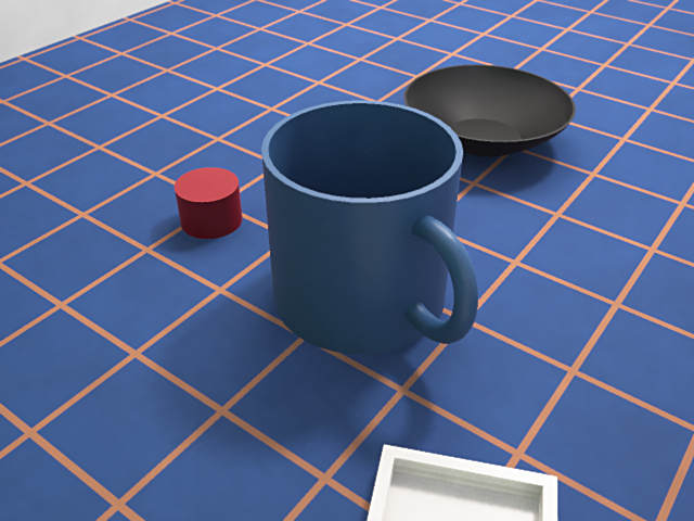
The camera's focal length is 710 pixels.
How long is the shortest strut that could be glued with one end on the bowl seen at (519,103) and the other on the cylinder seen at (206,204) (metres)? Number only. 0.126
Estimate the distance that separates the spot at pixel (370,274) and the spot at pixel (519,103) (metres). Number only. 0.263
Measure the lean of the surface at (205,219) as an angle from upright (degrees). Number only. 0
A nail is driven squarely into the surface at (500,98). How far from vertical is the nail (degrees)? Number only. 39
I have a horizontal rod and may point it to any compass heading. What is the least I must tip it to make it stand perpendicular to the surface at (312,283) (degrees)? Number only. 0
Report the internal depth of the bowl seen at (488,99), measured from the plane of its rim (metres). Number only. 0.028
